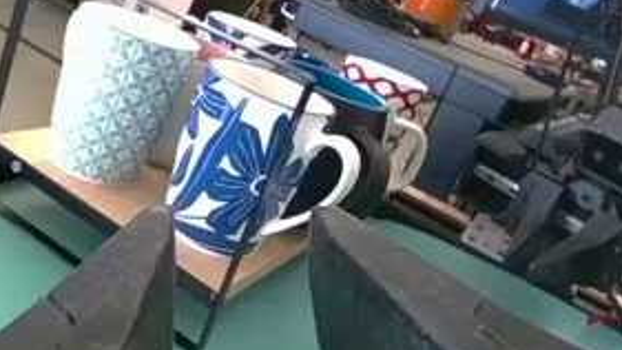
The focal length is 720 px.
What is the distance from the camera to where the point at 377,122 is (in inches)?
18.51

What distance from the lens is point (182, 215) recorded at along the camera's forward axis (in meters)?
0.429

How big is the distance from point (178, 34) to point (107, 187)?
0.108m

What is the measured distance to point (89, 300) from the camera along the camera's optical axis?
0.237ft

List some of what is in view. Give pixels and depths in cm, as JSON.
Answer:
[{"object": "blue floral mug", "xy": [240, 158], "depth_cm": 40.5}, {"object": "pale patterned mug", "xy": [122, 89], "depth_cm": 42.4}]

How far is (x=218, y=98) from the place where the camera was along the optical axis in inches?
15.75

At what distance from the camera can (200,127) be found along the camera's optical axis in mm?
410

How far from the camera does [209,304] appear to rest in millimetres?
406

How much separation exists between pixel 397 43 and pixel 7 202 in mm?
539

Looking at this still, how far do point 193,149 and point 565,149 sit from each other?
0.314 metres

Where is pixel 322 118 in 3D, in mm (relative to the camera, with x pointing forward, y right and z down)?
(416, 5, -33)

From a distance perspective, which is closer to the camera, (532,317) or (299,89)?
(299,89)

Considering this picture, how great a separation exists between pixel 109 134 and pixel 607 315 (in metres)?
0.514

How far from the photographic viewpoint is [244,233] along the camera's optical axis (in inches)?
15.77

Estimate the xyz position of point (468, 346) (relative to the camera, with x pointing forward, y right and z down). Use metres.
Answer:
(0.069, 0.013, 0.015)

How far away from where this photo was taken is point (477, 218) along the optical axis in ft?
2.596

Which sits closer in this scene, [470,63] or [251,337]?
[251,337]

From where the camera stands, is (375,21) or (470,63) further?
(375,21)
